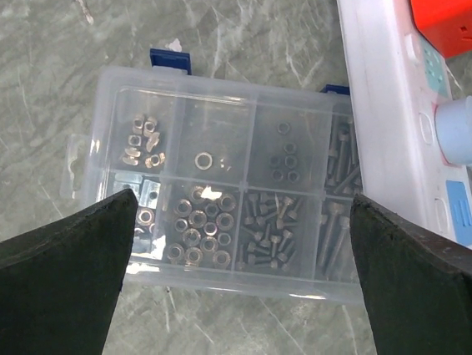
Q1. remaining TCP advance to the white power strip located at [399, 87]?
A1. 0.053 m.

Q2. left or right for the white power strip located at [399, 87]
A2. Right.

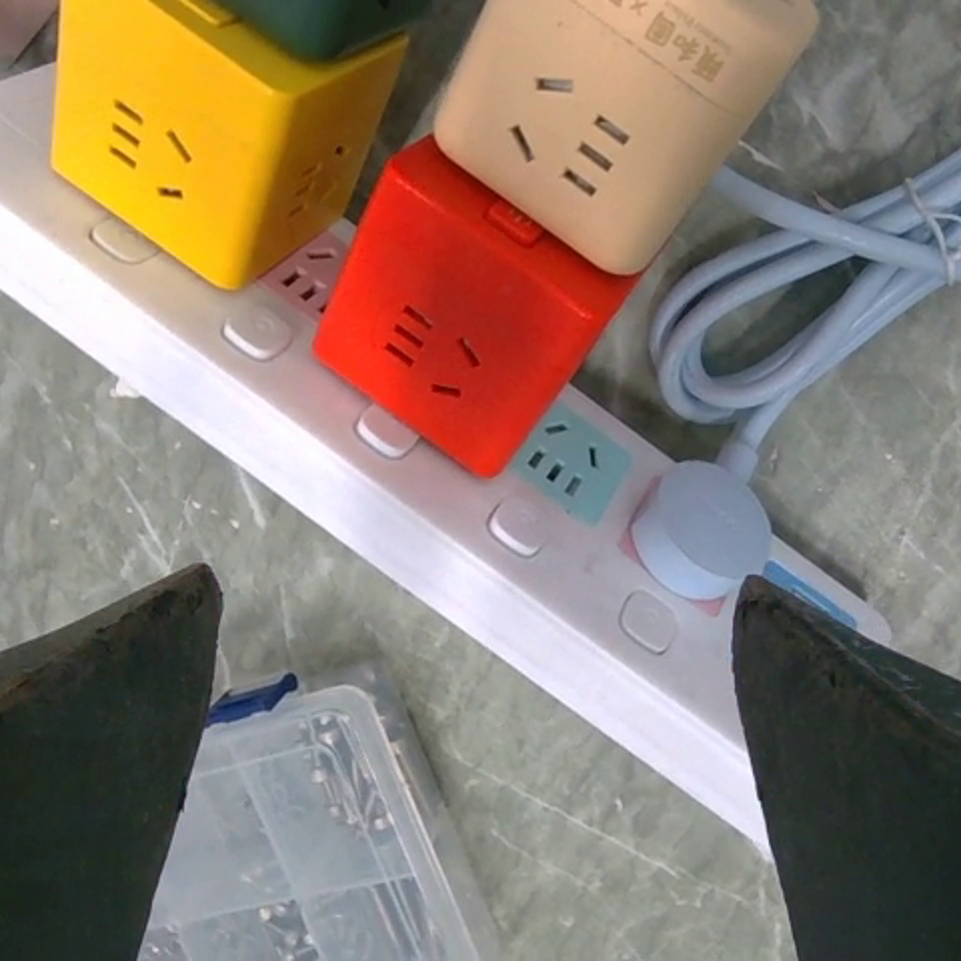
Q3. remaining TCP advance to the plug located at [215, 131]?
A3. 0.099 m.

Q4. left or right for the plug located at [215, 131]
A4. Left.

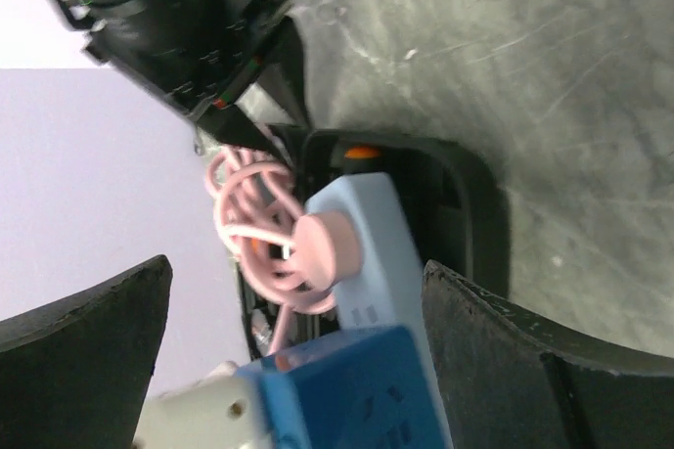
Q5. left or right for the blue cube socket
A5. Right.

